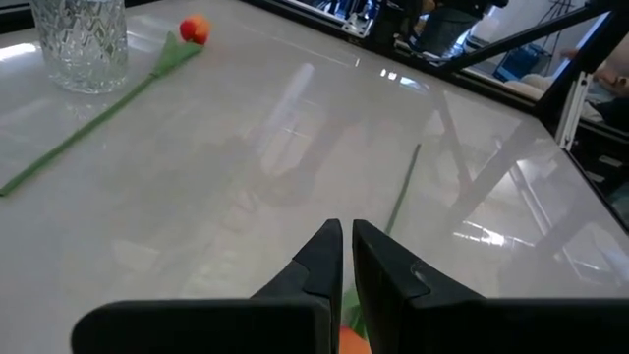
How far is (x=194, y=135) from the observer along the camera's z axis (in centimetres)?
29.5

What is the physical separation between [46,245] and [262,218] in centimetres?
13.1

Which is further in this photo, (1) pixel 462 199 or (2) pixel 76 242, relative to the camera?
(1) pixel 462 199

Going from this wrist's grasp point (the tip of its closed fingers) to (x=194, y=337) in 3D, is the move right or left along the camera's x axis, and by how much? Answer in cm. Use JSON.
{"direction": "left", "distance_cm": 2.4}

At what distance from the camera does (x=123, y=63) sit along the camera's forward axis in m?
0.305

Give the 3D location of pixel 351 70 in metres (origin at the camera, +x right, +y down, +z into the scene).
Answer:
(0.058, -0.189, 0.546)

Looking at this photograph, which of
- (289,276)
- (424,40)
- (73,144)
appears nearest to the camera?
(289,276)

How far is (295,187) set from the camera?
0.930 feet

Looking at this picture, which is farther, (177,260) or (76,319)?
(177,260)

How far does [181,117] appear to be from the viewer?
0.309 metres

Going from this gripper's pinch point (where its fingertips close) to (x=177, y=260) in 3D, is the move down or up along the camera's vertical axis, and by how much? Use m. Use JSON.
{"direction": "down", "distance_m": 0.031}

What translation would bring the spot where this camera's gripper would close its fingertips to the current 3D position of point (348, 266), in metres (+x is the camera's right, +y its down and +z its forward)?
(0.013, 0.045, 0.125)

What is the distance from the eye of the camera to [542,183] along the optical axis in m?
0.442

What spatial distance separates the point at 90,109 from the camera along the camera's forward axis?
0.911ft

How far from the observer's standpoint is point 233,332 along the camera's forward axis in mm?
37

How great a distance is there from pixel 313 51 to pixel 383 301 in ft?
1.799

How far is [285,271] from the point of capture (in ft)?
0.229

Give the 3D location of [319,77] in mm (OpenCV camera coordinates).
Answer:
(4, -157, 484)

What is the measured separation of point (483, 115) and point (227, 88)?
45.3 centimetres

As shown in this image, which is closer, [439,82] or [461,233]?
[461,233]

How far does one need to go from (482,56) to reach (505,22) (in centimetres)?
471.0

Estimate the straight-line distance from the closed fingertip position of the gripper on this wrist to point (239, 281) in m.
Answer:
0.118

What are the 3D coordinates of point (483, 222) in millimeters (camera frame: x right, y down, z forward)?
(172, 44, 330)

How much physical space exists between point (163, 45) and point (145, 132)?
0.578ft

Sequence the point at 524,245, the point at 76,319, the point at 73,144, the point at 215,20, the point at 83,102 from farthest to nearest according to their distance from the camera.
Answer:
the point at 215,20 → the point at 524,245 → the point at 83,102 → the point at 73,144 → the point at 76,319

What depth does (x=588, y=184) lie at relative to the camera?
0.485m

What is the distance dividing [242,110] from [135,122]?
10.8cm
